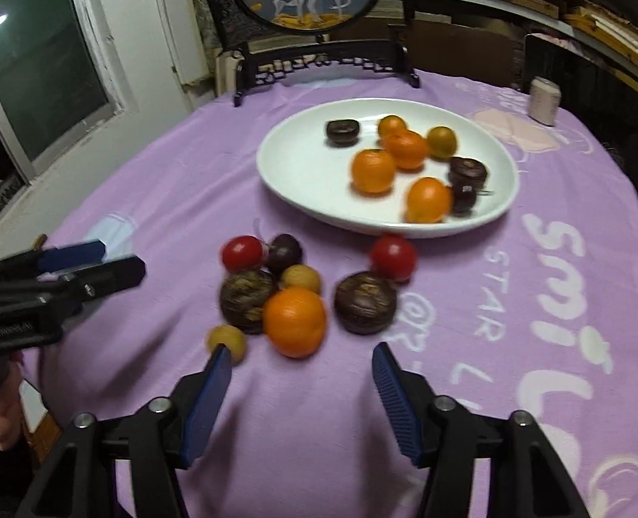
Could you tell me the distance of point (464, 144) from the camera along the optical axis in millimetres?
279

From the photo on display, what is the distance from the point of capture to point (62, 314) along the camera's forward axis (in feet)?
0.27

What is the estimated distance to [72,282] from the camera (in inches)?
3.67

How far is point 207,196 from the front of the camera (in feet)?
0.88

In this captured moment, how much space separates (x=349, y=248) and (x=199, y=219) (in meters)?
0.14

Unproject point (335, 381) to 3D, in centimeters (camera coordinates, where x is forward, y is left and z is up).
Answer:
(14.9, -1.0, -6.8)

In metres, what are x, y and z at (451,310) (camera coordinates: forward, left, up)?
(0.170, -0.087, -0.032)

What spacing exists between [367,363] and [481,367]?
7.1 centimetres

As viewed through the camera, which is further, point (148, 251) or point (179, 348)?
point (148, 251)

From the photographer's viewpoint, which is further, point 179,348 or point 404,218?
point 404,218

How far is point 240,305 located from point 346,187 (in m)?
0.15

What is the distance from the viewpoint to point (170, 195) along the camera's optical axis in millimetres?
296

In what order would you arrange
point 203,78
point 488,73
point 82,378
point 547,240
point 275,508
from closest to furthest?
point 275,508 < point 82,378 < point 547,240 < point 488,73 < point 203,78

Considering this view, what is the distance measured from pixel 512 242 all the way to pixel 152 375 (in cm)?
29.2

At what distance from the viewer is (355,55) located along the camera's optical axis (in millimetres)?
502

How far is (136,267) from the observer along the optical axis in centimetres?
13.3

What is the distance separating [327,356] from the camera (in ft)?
0.52

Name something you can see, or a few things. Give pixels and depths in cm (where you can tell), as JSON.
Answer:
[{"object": "small pale can", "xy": [544, 99]}, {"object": "white oval plate", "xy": [304, 168], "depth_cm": 28.0}]
